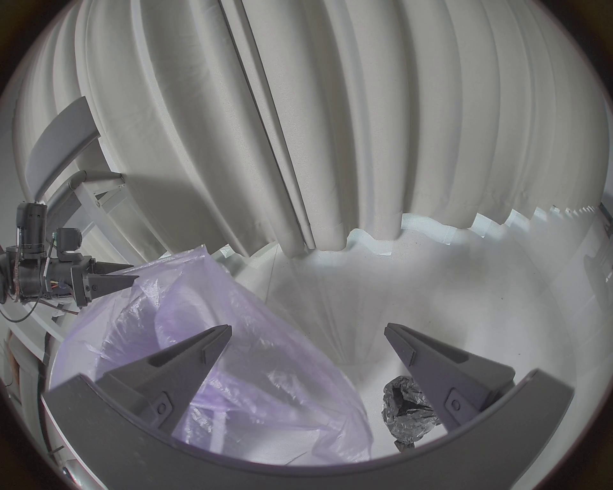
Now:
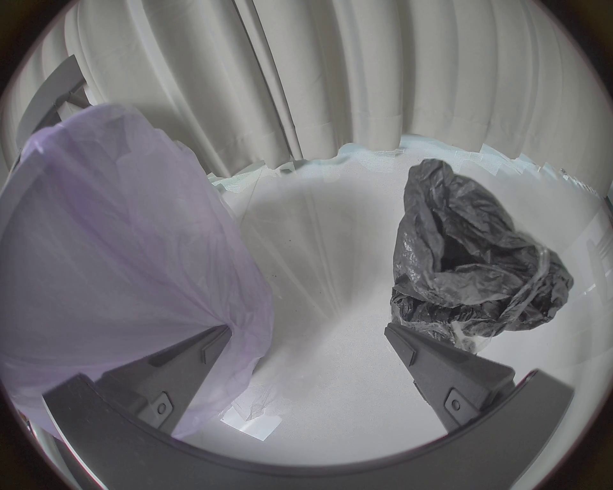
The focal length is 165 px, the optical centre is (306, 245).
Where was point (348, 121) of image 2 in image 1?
[355, 214]
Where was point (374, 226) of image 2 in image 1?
[377, 321]
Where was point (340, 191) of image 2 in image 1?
[349, 284]
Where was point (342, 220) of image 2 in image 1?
[352, 315]
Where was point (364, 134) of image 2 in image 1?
[369, 226]
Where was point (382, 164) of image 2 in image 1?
[384, 251]
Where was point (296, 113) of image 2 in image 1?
[312, 216]
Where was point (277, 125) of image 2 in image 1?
[294, 223]
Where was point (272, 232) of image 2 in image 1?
[294, 323]
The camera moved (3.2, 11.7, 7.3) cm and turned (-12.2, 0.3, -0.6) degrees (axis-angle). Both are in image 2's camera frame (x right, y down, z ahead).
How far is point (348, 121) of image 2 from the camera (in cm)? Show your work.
In image 1: (355, 214)
Lens distortion: too large to triangulate
Estimated depth ≈ 31.8 cm
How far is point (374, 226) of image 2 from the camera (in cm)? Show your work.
In image 1: (377, 321)
Lens distortion: too large to triangulate
Estimated depth ≈ 24.9 cm
